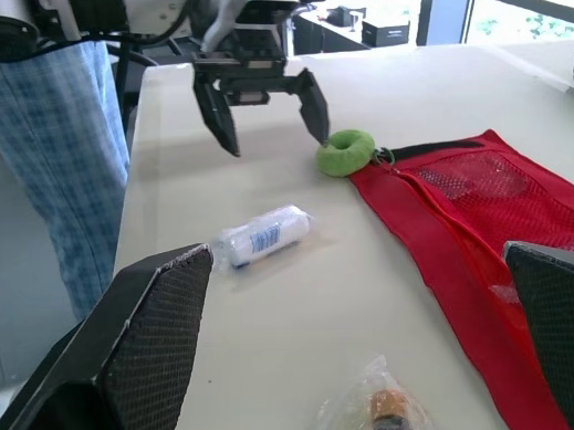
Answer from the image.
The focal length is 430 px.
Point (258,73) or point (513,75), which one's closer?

Point (258,73)

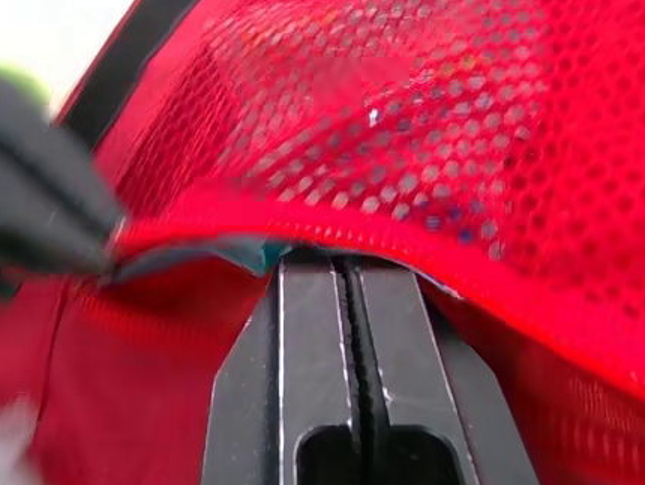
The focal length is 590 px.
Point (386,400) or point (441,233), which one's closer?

Point (386,400)

